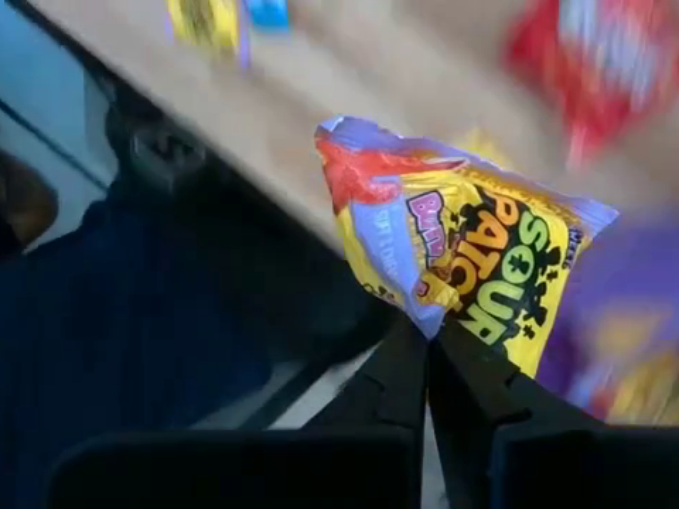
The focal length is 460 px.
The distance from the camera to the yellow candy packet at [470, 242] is ten centimetres.
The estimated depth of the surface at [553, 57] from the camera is twenty-two centimetres.
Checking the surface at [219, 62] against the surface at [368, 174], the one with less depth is the surface at [368, 174].
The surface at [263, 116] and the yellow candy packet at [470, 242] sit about thirty centimetres from each other.
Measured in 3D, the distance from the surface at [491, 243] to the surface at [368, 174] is three centimetres.
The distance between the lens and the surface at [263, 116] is thirty-seven centimetres.
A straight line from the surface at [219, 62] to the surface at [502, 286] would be thirty-four centimetres long.
